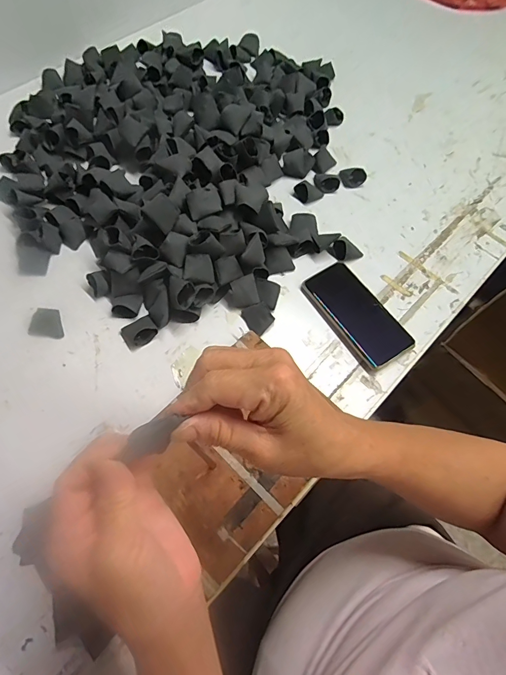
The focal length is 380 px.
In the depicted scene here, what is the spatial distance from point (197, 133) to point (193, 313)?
0.286 m

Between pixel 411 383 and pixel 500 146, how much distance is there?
0.557 metres

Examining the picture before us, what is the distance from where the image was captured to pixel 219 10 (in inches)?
36.22

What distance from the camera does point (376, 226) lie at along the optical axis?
60.1 cm

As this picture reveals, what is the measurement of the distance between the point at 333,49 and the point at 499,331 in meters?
0.861

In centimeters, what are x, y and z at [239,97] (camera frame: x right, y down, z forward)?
(-2.3, -40.7, 64.1)

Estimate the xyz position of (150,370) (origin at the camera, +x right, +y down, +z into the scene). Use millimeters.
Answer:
(-132, 42, 487)

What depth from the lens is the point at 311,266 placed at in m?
0.565

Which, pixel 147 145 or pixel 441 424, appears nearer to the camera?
pixel 147 145

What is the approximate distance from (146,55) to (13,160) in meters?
0.343

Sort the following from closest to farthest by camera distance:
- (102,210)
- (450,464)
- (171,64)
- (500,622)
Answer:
(500,622), (450,464), (102,210), (171,64)

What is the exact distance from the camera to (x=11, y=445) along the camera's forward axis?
44.2cm

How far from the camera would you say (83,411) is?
0.461 meters

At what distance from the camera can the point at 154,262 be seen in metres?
0.505

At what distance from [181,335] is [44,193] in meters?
0.313

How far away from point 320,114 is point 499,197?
33.6 cm

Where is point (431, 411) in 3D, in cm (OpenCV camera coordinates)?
(47.4, 19.6, 100.1)

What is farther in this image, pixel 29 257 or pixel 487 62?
pixel 487 62

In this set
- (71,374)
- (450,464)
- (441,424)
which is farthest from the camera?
(441,424)

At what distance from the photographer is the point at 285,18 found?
887 millimetres

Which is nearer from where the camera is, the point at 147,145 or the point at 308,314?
the point at 308,314

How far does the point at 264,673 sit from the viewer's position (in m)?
0.344

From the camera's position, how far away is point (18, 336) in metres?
0.497
